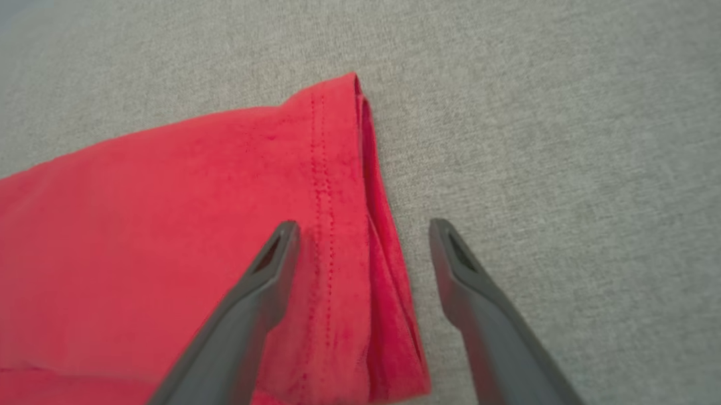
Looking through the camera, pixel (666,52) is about 12 cm away.
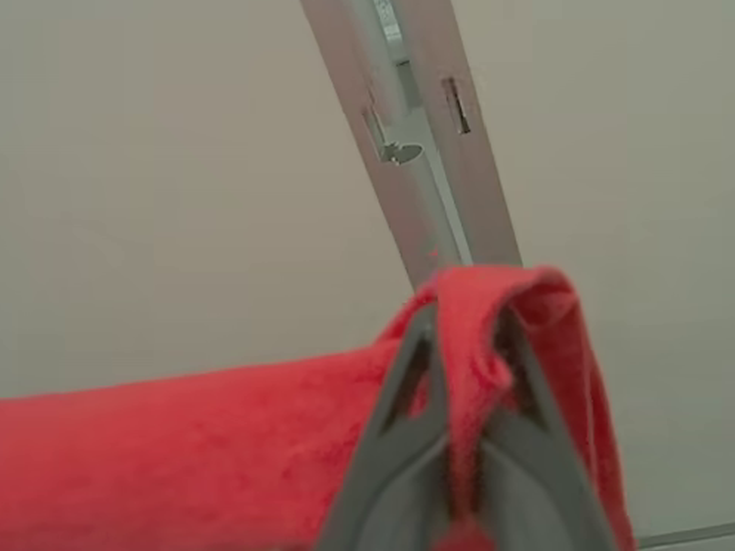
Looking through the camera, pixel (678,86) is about 30 cm away.
